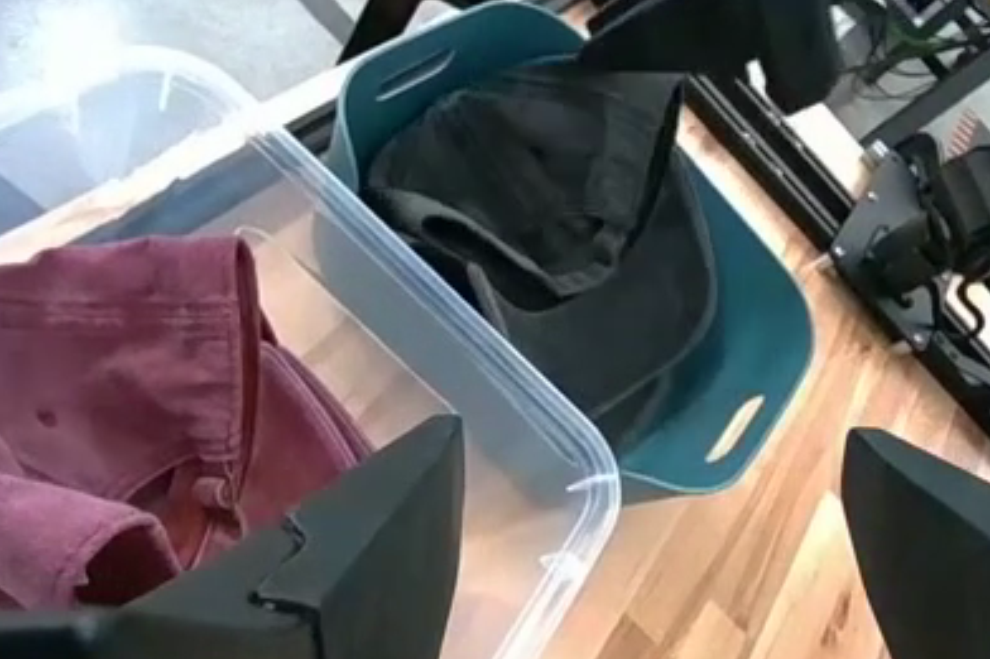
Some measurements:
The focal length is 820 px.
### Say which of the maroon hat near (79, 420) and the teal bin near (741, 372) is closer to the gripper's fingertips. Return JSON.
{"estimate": "maroon hat"}

